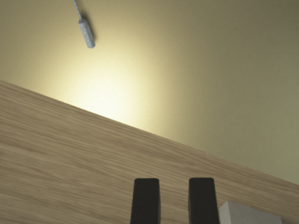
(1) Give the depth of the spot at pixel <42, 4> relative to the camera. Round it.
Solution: Approx. 47 centimetres
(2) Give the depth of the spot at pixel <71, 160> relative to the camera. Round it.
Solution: Approx. 165 centimetres
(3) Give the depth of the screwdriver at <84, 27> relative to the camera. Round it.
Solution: Approx. 48 centimetres
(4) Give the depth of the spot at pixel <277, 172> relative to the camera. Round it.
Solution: Approx. 68 centimetres
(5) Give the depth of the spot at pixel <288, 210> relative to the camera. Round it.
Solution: Approx. 183 centimetres
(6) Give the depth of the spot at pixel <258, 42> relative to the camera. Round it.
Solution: Approx. 49 centimetres
